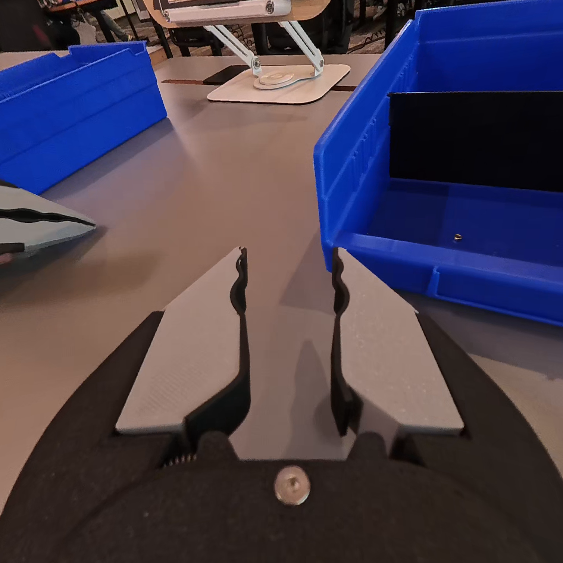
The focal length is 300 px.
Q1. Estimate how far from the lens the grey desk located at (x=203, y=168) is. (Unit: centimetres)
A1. It's 37.5 centimeters away.

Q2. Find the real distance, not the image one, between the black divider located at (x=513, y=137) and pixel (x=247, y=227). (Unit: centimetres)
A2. Roughly 22.4 centimeters.

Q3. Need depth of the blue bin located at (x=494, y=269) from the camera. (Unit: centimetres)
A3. I'd say 14.3 centimeters.

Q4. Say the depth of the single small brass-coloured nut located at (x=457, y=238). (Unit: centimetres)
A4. 22.4 centimeters, roughly.

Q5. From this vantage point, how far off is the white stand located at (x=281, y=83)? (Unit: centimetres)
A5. Close to 50.6 centimeters.

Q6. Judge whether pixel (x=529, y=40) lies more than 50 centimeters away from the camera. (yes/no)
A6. No

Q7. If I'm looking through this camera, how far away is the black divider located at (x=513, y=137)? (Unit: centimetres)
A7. Estimated at 21.9 centimeters.

